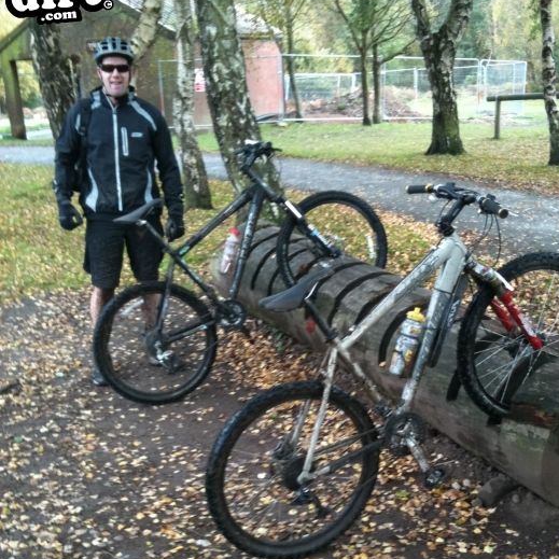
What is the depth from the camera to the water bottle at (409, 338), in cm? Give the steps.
Edge pixels: (417, 307), (397, 377)
Physical span across the line of sight: about 35.7 cm
Apparent span = sqrt((417 - 397)^2 + (377 - 307)^2) = 73 px
Focal length: about 820 px
Depth = focal length * physical span / apparent span = 820 * 35.7 / 73 = 401.0 cm
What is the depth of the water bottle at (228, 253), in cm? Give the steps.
Edge pixels: (236, 227), (223, 274)
Physical span across the line of sight: about 37.0 cm
Apparent span = sqrt((236 - 223)^2 + (274 - 227)^2) = 49 px
Depth = focal length * physical span / apparent span = 820 * 37.0 / 49 = 619.2 cm
